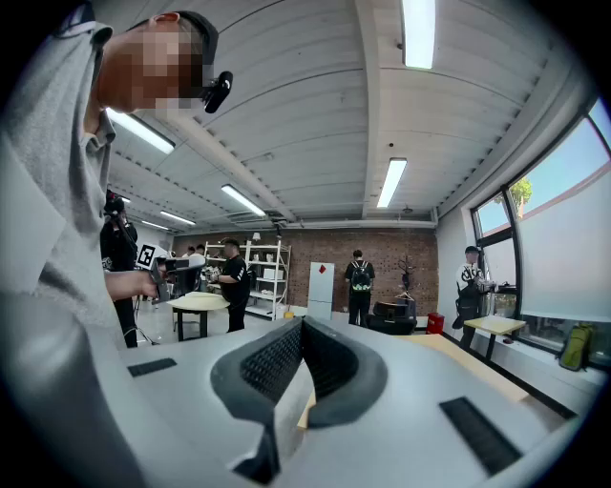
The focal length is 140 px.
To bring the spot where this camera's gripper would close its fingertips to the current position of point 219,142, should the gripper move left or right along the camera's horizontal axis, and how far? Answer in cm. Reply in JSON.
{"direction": "left", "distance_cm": 113.9}

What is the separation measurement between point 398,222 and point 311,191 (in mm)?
2002

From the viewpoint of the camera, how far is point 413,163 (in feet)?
5.20

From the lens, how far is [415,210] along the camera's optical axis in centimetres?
290.1

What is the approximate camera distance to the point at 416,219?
3068 mm

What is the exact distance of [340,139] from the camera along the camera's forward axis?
1.48m

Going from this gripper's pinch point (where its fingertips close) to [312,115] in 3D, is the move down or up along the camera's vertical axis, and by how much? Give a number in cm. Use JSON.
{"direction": "up", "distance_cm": 143.4}

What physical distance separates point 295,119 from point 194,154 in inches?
66.02

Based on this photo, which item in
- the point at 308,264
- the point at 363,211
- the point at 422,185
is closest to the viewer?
the point at 422,185

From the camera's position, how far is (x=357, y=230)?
3.48 meters

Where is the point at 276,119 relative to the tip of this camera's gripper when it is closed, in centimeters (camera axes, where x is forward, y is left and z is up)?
(115.1, 30.5, 146.2)

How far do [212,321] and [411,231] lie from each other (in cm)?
494.4

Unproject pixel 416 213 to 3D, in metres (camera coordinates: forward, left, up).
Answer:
(2.986, -2.734, 0.845)

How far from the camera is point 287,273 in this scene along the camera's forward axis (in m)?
3.76

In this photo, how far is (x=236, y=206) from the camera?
349.1 centimetres

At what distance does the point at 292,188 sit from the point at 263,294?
2.52m

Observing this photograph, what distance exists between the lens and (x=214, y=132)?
4.416 feet

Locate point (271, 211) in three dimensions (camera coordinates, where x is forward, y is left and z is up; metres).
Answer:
(3.715, 0.886, 0.989)

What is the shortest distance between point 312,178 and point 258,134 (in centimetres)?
113.7

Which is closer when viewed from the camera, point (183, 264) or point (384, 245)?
point (183, 264)

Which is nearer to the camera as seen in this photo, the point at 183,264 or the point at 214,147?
the point at 183,264

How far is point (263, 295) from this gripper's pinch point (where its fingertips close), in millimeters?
3459

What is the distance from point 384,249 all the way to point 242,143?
3.48m

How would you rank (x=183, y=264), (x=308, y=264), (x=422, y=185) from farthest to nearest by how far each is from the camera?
1. (x=308, y=264)
2. (x=422, y=185)
3. (x=183, y=264)

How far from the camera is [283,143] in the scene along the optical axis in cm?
160.7

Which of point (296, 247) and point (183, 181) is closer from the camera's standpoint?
point (183, 181)

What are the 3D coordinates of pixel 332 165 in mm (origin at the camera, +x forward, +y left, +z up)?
(1955, -410, 1234)
